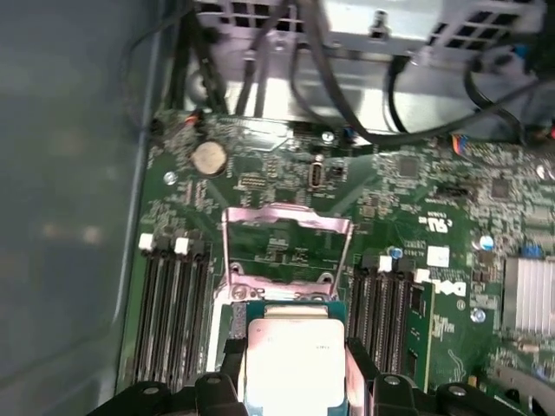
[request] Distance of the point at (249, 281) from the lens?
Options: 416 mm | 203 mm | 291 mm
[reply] 203 mm
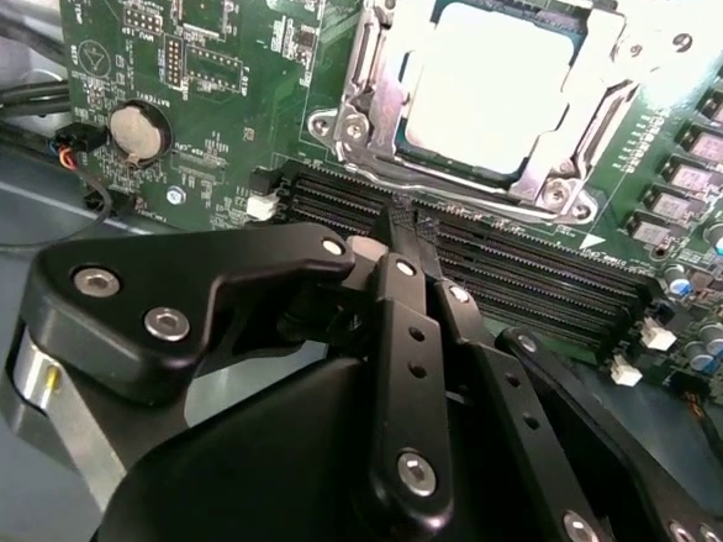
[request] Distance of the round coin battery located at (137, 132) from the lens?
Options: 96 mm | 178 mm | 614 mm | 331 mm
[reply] 178 mm
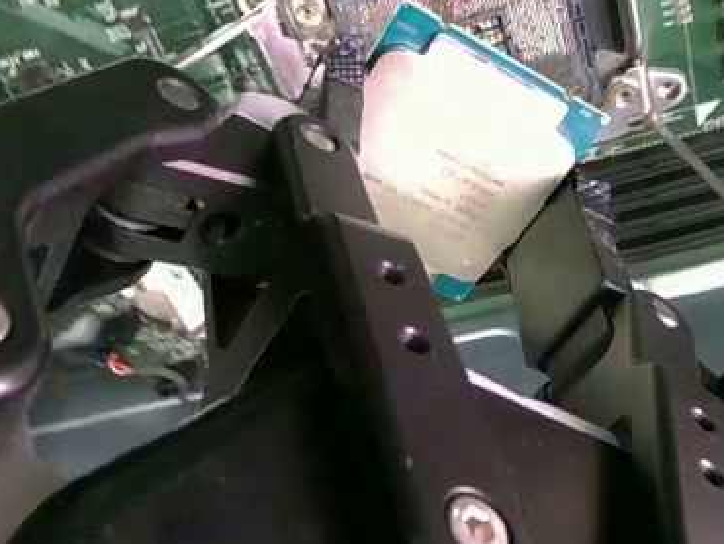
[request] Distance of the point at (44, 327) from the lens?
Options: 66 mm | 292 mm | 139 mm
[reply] 66 mm
